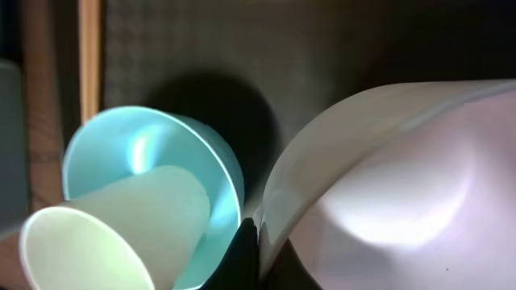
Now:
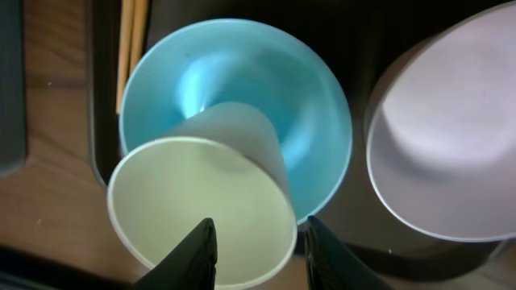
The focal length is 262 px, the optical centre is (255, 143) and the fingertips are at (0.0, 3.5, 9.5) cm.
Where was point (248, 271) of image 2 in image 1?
out of view
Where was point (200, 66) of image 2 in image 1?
[141, 136]
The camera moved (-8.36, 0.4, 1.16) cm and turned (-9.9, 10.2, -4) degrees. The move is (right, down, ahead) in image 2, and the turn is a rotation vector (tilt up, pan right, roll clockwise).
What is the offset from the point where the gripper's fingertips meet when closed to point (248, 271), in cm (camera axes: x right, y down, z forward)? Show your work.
In image 1: out of view, so can't triangulate
Estimated depth ≈ 11.2 cm
Right of the camera = (x - centre x) * depth / focal length = (248 - 255) * 11.2 / 262 = -0.3 cm
Down from the camera = (y - centre y) * depth / focal length = (271 - 143) * 11.2 / 262 = 5.5 cm
From the fingertips = (right, down, depth) - fingertips = (-0.3, 5.5, 11.2) - (0.0, 3.5, 9.5) = (-0.3, 2.0, 1.7) cm
Between the fingers? no
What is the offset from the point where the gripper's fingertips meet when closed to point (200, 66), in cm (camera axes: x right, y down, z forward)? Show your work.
In image 1: (141, 136)
Lens distortion: small
Without the rotation = (141, 136) rotated by (9.9, -10.2, 4) degrees = (79, 76)
Shift in x = 79 - 200 = -121 px
Pixels from centre = 79 - 255 = -176 px
Depth = (focal length * move right - pixels from centre * move ahead) / shift = (262 * (-8.36) - (-176) * 1.16) / (-121) = (-2190.32 - (-204.16)) / (-121) = -1986.16 / (-121) = 16.4 cm
Right of the camera = (x - centre x) * depth / focal length = (200 - 255) * 16.4 / 262 = -3.4 cm
Down from the camera = (y - centre y) * depth / focal length = (66 - 143) * 16.4 / 262 = -4.8 cm
From the fingertips = (right, down, depth) - fingertips = (-3.4, -4.8, 16.4) - (0.0, 3.5, 9.5) = (-3.4, -8.3, 6.9) cm
Between the fingers? no
